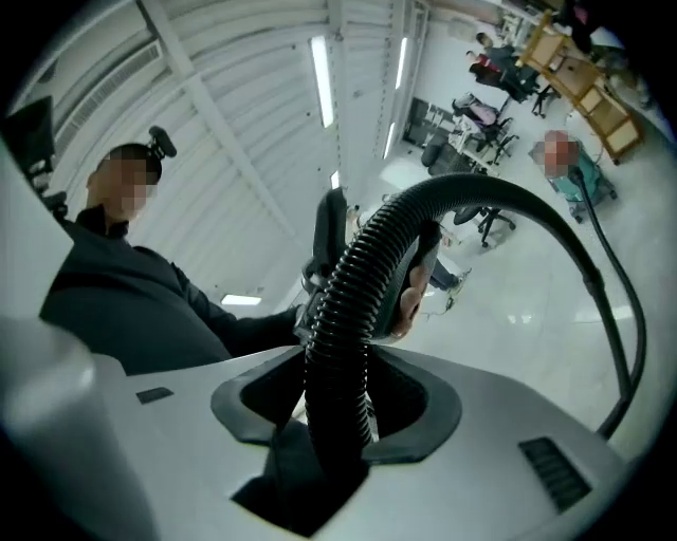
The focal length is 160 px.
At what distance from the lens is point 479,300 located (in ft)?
3.605

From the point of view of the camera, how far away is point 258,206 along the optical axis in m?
2.387

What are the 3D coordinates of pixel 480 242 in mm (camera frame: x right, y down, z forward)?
(1763, -319, 1545)

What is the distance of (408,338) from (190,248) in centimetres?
316.8

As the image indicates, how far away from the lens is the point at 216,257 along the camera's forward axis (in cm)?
219.2

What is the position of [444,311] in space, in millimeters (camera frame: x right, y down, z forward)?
(1213, 475, 1553)

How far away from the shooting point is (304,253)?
15.766 ft

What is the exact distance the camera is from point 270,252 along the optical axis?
11.046ft

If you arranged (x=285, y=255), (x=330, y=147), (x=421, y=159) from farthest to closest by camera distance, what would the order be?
(x=285, y=255), (x=330, y=147), (x=421, y=159)

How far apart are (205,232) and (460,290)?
128.02 inches

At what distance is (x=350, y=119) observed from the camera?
2.666 metres

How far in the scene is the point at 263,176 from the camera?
6.838 ft

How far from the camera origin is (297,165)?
248.7 cm

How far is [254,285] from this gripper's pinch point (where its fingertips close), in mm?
3922

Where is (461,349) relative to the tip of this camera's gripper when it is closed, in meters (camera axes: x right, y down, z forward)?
(0.979, 0.571, 0.865)

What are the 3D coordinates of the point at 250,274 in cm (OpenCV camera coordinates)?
(-180.9, 11.8, 314.8)

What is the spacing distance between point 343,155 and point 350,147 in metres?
0.452

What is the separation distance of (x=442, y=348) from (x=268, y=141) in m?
3.140

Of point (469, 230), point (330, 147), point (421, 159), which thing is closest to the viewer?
point (421, 159)

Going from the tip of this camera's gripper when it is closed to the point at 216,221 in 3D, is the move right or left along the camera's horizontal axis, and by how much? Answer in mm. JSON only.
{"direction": "left", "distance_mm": 1650}

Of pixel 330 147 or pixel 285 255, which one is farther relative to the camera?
pixel 285 255

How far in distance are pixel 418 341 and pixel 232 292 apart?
3344 mm

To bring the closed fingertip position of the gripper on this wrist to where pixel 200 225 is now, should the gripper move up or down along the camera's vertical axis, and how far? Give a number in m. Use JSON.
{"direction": "up", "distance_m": 0.615}

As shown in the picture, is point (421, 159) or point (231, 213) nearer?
point (421, 159)

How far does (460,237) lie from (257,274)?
403.1 cm

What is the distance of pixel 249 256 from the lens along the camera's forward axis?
2.850 metres

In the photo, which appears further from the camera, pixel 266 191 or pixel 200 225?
pixel 266 191
